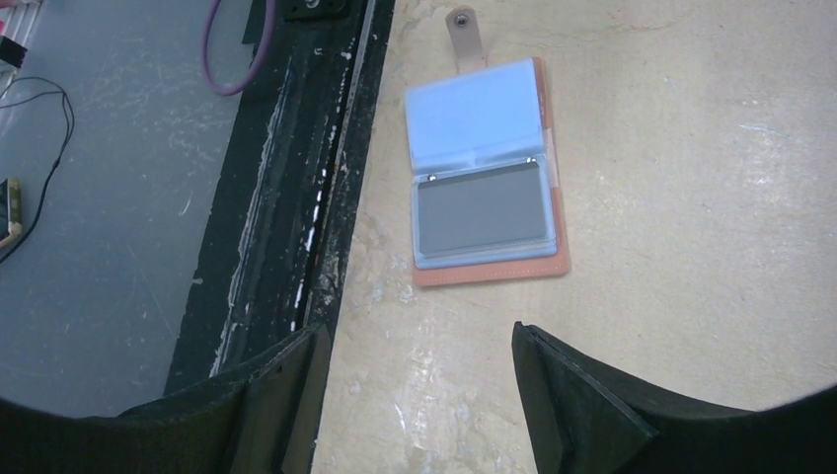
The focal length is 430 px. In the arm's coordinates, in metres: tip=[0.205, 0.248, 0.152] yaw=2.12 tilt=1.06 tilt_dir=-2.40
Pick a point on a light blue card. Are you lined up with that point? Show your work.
Light blue card: at (473, 111)
Where the gripper would land, going straight down: (495, 358)
Gap right in the picture: about -0.002 m
Gap up in the picture: about 0.170 m
Picture right, in the arm's axes = (cos(yaw), sin(yaw)) = (cos(2.12), sin(2.12)) = (-0.522, 0.853)
Picture up, in the arm's axes = (-sin(yaw), cos(yaw)) = (-0.853, -0.522)
Move = gap right * picture right + gap up * picture up = -0.002 * (-0.522, 0.853) + 0.170 * (-0.853, -0.522) = (-0.144, -0.090) m
Goal = tip + move = (0.205, 0.248) + (-0.144, -0.090) = (0.061, 0.158) m
Length of the move = sqrt((-0.144)^2 + (-0.090)^2) = 0.170 m
Lined up (within 0.02 m)? 0.170 >= 0.02, so no
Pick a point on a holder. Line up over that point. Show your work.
Holder: at (494, 270)
Where the gripper would land, going straight down: (495, 358)
Gap right in the picture: about 0.004 m
Gap up in the picture: about 0.056 m
Picture right, in the arm's axes = (cos(yaw), sin(yaw)) = (cos(2.12), sin(2.12)) = (-0.522, 0.853)
Picture up, in the arm's axes = (-sin(yaw), cos(yaw)) = (-0.853, -0.522)
Move = gap right * picture right + gap up * picture up = 0.004 * (-0.522, 0.853) + 0.056 * (-0.853, -0.522) = (-0.050, -0.026) m
Goal = tip + move = (0.205, 0.248) + (-0.050, -0.026) = (0.155, 0.222) m
Length of the move = sqrt((-0.050)^2 + (-0.026)^2) = 0.056 m
Lined up before the move (within 0.02 m)? 0.056 >= 0.02, so no
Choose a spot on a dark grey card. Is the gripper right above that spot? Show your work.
Dark grey card: at (481, 211)
Where the gripper would land, going straight down: (495, 358)
Gap right in the picture: about -0.001 m
Gap up in the picture: about 0.096 m
Picture right, in the arm's axes = (cos(yaw), sin(yaw)) = (cos(2.12), sin(2.12)) = (-0.522, 0.853)
Picture up, in the arm's axes = (-sin(yaw), cos(yaw)) = (-0.853, -0.522)
Move = gap right * picture right + gap up * picture up = -0.001 * (-0.522, 0.853) + 0.096 * (-0.853, -0.522) = (-0.081, -0.051) m
Goal = tip + move = (0.205, 0.248) + (-0.081, -0.051) = (0.124, 0.197) m
Length of the move = sqrt((-0.081)^2 + (-0.051)^2) = 0.096 m
Lined up (within 0.02 m)? 0.096 >= 0.02, so no
